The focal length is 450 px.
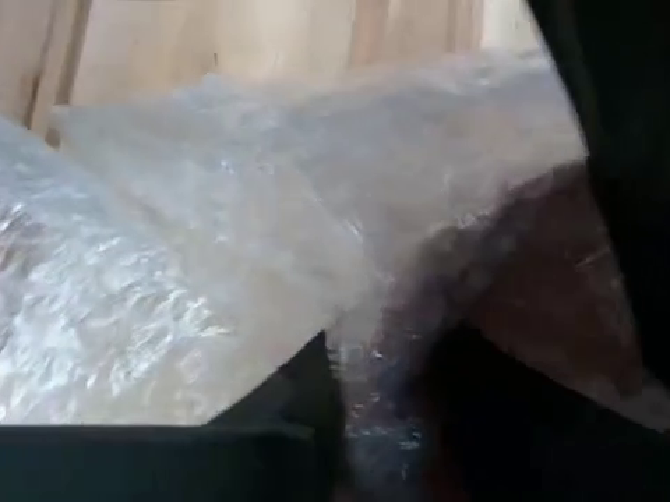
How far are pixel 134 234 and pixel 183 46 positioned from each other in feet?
0.265

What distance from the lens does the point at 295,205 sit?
0.115 m

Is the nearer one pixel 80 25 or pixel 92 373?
pixel 92 373

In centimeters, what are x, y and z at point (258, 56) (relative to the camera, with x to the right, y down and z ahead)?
(-2.6, -6.7, 15.6)

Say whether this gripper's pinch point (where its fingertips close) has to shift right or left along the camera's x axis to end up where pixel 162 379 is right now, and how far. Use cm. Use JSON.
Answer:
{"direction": "left", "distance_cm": 5.5}

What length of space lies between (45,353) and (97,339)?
0.046 feet

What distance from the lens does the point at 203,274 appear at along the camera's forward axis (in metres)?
0.113

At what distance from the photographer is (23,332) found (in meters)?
0.116

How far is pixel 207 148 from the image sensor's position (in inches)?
5.02

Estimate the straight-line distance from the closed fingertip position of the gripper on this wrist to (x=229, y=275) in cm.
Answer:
4.3

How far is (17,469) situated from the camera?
0.116 ft

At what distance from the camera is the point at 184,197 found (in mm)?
122

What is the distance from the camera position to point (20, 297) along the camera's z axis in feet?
0.387

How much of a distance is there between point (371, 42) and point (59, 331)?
4.93 inches

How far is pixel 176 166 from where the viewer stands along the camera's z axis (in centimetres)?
12.6

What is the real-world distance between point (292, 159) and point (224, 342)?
0.165ft

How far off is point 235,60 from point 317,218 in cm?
7.9

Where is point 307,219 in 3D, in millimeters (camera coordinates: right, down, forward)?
(-7, -8, 113)

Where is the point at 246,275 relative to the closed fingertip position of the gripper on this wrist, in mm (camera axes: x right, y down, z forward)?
(-37, -14, 3)

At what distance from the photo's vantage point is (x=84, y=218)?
4.76 inches

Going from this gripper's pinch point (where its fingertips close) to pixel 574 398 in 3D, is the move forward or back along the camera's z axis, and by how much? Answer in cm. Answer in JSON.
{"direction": "back", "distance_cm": 4.6}

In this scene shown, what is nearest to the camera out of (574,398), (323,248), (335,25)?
(574,398)

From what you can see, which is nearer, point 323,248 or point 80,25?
point 323,248

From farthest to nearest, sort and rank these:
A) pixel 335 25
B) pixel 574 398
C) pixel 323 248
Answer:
pixel 335 25, pixel 323 248, pixel 574 398

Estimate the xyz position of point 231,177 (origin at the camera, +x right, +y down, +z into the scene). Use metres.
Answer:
(-0.028, -0.020, 0.123)

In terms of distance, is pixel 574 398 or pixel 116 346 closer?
pixel 574 398
